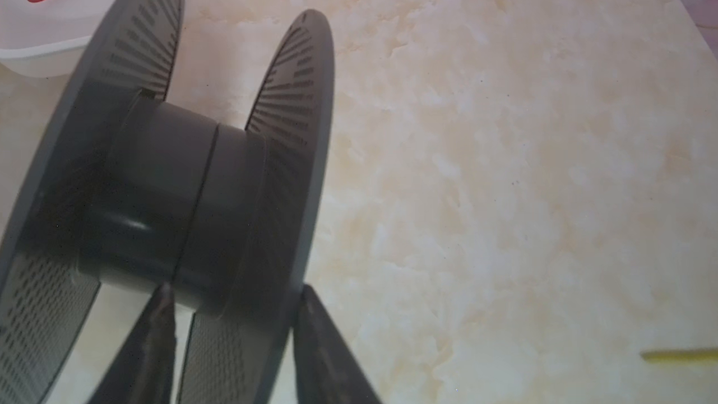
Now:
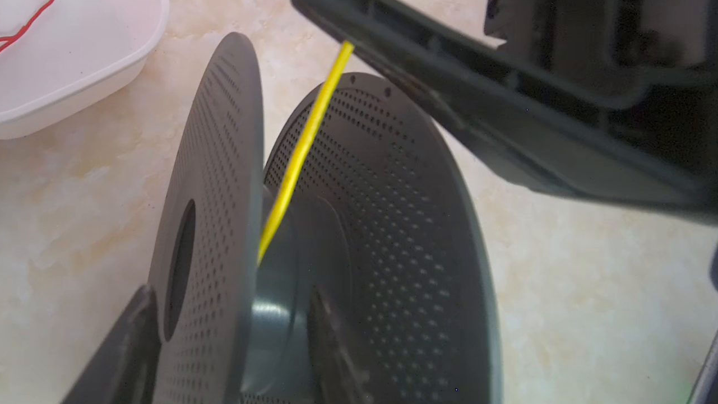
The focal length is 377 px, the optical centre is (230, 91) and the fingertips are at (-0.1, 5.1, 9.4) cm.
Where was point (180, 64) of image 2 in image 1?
[206, 45]
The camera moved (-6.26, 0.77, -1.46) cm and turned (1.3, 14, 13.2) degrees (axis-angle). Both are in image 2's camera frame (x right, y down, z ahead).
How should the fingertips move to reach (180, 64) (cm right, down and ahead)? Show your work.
In image 1: (206, 45)
Lens distortion: small
Without the rotation = (206, 45) rotated by (-1.3, -14, -13.2) degrees = (101, 69)
Shift in x = 101 - 180 = -79 px
Pixels from centre = 101 - 230 = -129 px
Depth = (focal length · move right - pixels from centre · move ahead) / shift = (377 · (-6.26) - (-129) · (-1.46)) / (-79) = (-2360.02 - 188.34) / (-79) = -2548.36 / (-79) = 32.3 cm
Right of the camera ≈ -4.3 cm
Down from the camera ≈ -2.1 cm
Offset = (right, down, depth) - fingertips = (-4.3, -2.1, 32.3) - (-0.1, 5.1, 9.4) = (-4.2, -7.2, 22.9) cm
If I closed now, would that point be between the fingertips? no
